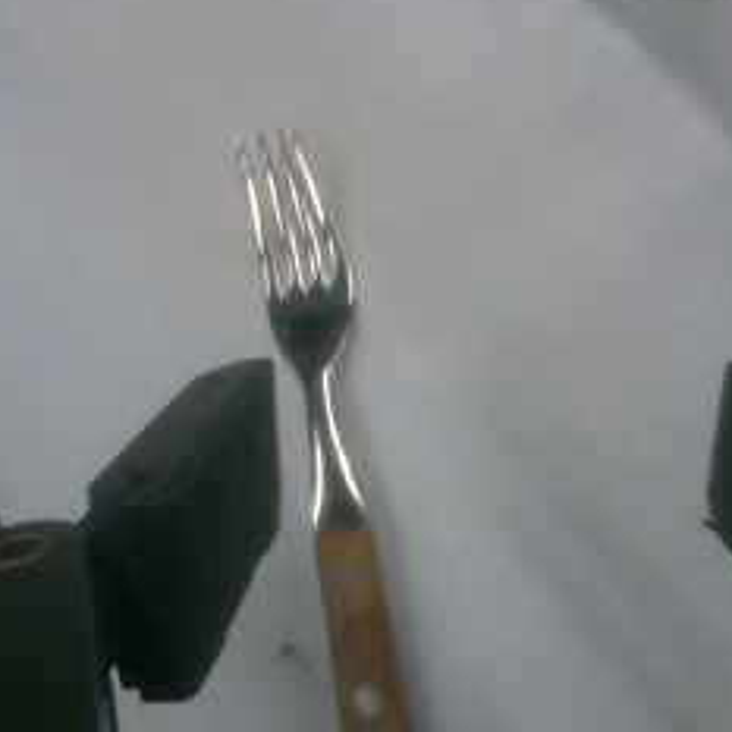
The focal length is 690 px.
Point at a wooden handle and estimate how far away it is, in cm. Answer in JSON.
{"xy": [366, 670], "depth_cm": 15.0}
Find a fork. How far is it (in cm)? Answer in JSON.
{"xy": [303, 252], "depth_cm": 19.1}
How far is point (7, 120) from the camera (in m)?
0.216
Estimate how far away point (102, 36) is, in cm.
22.0
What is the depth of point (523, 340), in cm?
17.6
